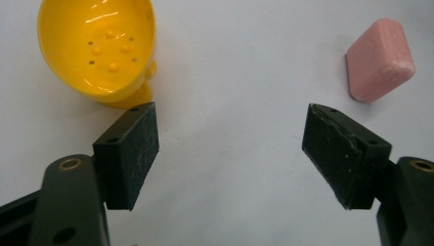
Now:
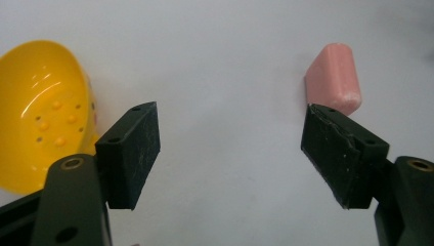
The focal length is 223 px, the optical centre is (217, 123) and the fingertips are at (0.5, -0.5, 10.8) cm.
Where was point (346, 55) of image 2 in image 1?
[398, 30]
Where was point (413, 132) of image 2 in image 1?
out of view
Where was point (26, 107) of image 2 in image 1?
[80, 29]
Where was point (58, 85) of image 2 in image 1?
[115, 15]
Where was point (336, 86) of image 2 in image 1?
[390, 55]
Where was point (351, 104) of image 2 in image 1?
[406, 71]
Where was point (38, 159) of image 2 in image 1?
[91, 79]
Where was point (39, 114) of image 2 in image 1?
[92, 39]
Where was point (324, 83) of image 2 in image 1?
[375, 53]
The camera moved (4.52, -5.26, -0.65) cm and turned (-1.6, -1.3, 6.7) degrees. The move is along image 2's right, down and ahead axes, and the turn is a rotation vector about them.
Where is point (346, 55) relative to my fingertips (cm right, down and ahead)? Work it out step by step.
Match in image 1: (398, 30)
Lens distortion: small
Without the rotation = (398, 30) rotated by (1.6, 1.3, -6.7) degrees = (396, -1)
Parallax in y = -1 − 55 = -56 px
Pixels from centre = -1 − 123 = -124 px
Depth = (focal length × move down − pixels from centre × move ahead) ÷ parallax = (223 × (-5.26) − (-124) × (-0.65)) ÷ (-56) = (-1172.98 − 80.6) ÷ (-56) = -1253.58 ÷ (-56) = 22.4 cm
Right of the camera ≈ 13.2 cm
Down from the camera ≈ -6.8 cm
Offset = (right, down, depth) − fingertips = (13.2, -6.8, 22.4) − (0.5, -0.5, 10.8) = (12.7, -6.3, 11.6) cm
Is that point where the fingertips would close? no
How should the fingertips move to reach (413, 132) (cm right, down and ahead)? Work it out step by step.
Match in image 1: out of view, so can't triangulate
Depth by eye ≈ 25.1 cm
Right of the camera ≈ 22.3 cm
Down from the camera ≈ 1.1 cm
Offset = (right, down, depth) − fingertips = (22.3, 1.1, 25.1) − (0.5, -0.5, 10.8) = (21.8, 1.6, 14.3) cm
Is that point where the fingertips would close? no
